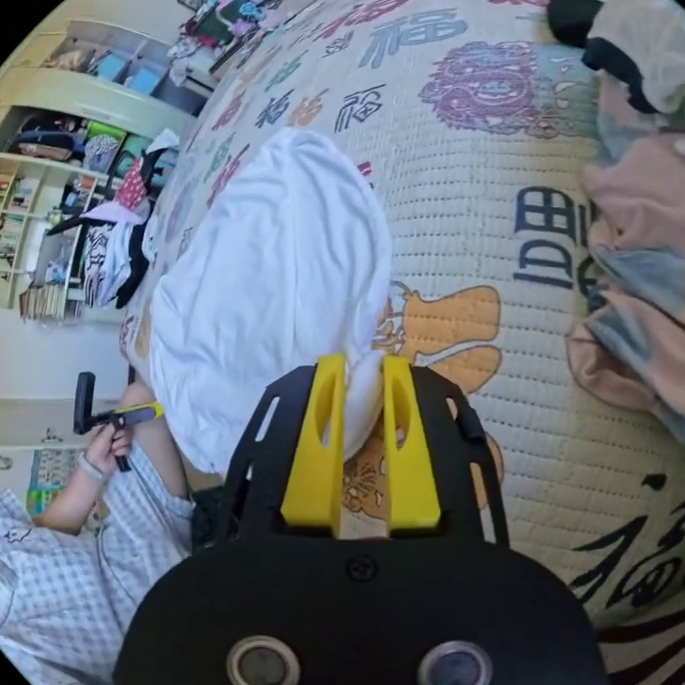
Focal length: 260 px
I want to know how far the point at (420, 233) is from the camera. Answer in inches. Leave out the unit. 6.2
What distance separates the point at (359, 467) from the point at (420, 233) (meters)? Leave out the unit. 0.159
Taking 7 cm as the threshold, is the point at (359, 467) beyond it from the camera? yes
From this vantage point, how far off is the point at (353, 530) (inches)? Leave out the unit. 6.4
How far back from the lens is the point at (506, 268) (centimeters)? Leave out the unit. 12.7
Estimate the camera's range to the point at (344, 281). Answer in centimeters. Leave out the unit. 19.0
